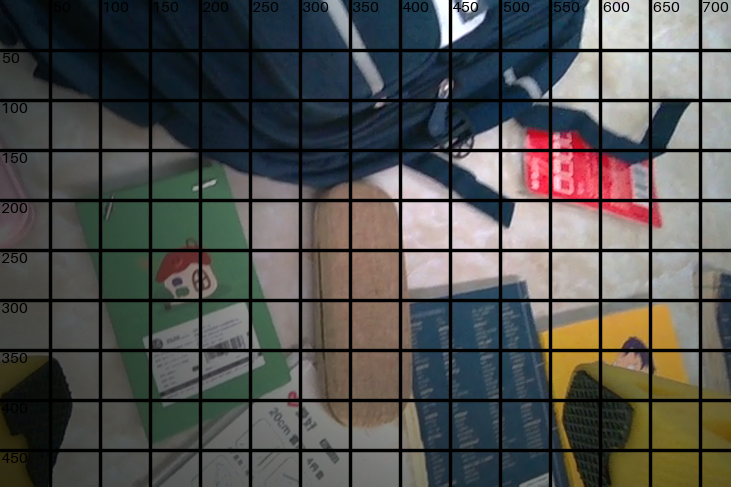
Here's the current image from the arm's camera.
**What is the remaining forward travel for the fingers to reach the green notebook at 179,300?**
6.9 inches

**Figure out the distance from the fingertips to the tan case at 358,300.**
9.1 inches

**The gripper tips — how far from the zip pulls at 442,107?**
12.5 inches

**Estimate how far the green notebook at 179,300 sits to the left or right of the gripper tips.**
left 3.2 inches

